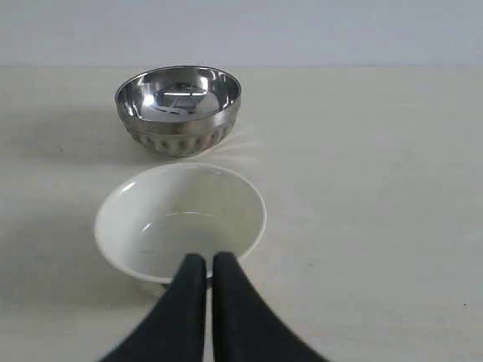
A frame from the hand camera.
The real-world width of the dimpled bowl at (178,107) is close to 124 mm.
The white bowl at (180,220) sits 376 mm from the camera.
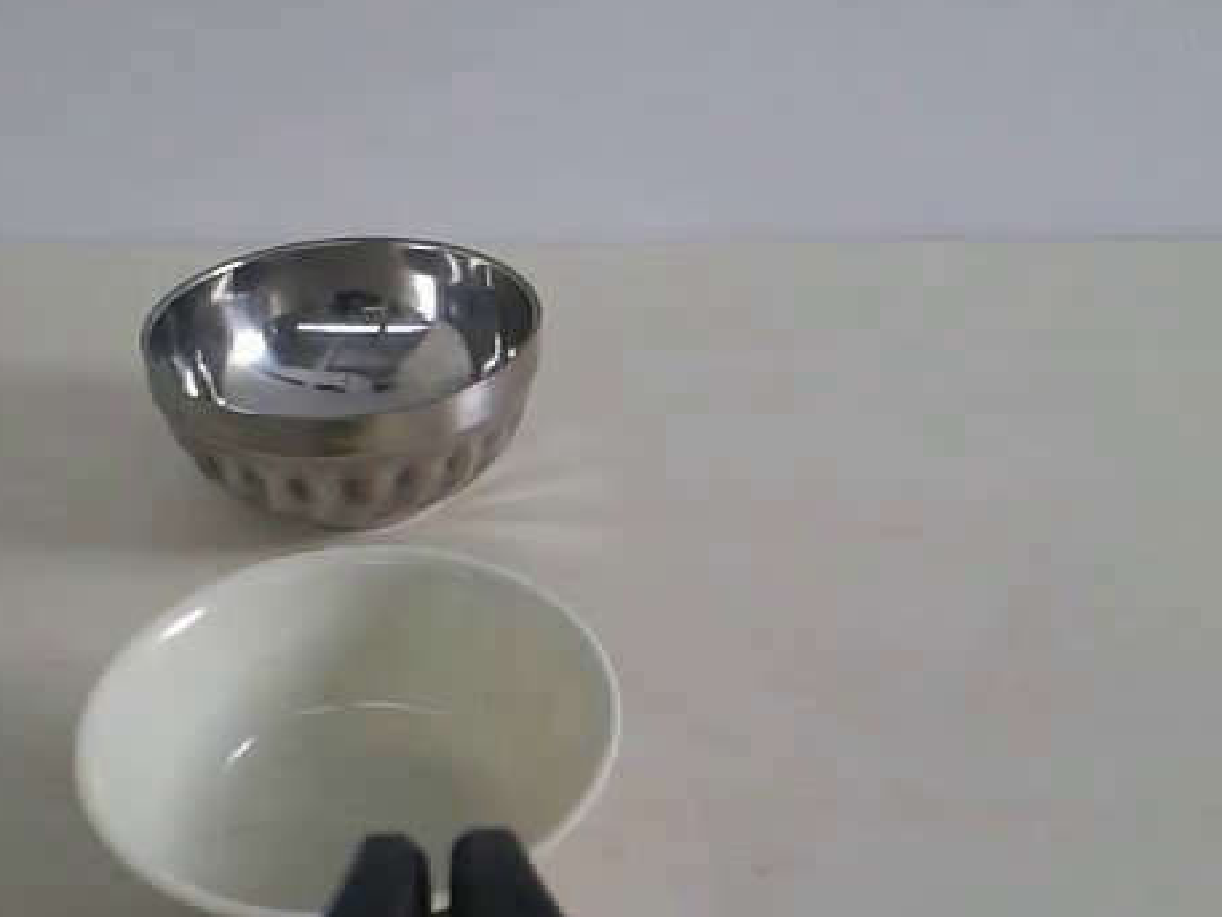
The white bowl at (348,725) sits 378 mm from the camera.
